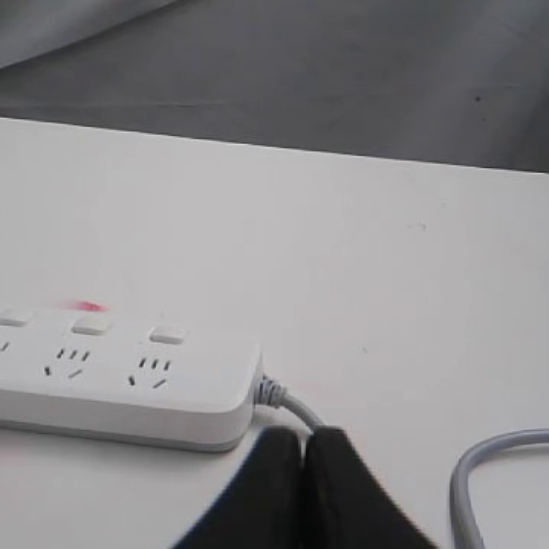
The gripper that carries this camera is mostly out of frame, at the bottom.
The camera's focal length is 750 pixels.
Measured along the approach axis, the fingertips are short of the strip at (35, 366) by 25 centimeters.
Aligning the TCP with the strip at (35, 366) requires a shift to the left.
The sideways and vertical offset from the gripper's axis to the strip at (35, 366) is 13 centimeters left and 9 centimeters down.
